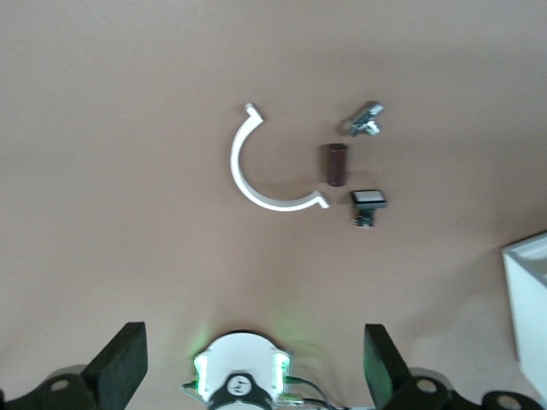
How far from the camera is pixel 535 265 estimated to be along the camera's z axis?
2.094 ft

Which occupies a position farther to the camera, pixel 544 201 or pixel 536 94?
pixel 544 201

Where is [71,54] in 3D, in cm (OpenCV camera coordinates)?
(-26.5, -19.8, 48.8)

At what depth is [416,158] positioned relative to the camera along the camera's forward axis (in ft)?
1.909

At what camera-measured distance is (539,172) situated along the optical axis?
1.993ft

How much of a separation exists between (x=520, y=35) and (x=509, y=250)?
35.9 centimetres

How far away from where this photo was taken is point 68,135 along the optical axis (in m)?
0.537

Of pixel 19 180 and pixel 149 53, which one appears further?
pixel 19 180

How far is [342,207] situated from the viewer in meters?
0.615

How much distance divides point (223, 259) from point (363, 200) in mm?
259

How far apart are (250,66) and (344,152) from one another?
181 millimetres

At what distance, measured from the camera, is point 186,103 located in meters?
0.525

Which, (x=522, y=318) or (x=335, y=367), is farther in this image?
(x=335, y=367)

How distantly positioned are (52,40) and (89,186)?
207 mm

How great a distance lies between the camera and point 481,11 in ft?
1.608

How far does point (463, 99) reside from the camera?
1.781ft

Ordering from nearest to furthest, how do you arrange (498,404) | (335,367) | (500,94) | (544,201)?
(498,404) → (500,94) → (544,201) → (335,367)

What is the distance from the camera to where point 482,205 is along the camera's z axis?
0.629 m

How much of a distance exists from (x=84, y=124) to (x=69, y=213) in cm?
15.3

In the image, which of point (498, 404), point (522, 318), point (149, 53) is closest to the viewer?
point (498, 404)

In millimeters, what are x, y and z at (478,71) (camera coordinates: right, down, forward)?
(295, -192, 526)

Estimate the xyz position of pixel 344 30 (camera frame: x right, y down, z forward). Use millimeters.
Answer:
(94, -233, 493)

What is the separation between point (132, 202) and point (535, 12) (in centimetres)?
63.9
